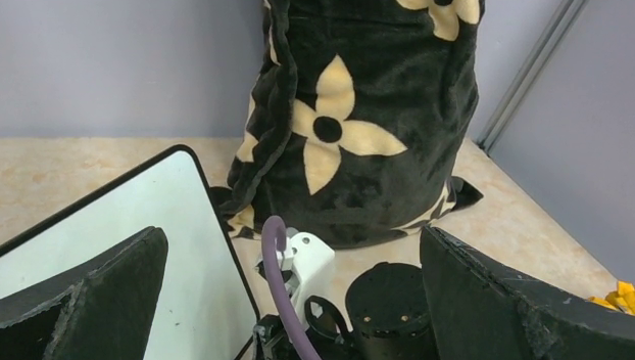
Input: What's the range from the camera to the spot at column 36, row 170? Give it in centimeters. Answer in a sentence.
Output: Measured from the camera, the spot at column 36, row 170 is 55.7 cm away.
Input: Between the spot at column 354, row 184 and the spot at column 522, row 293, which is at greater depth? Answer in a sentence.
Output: Of the spot at column 354, row 184 and the spot at column 522, row 293, the camera is farther from the spot at column 354, row 184.
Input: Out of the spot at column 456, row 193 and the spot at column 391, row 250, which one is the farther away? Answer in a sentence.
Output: Of the spot at column 456, row 193 and the spot at column 391, row 250, the one with the larger depth is the spot at column 456, row 193.
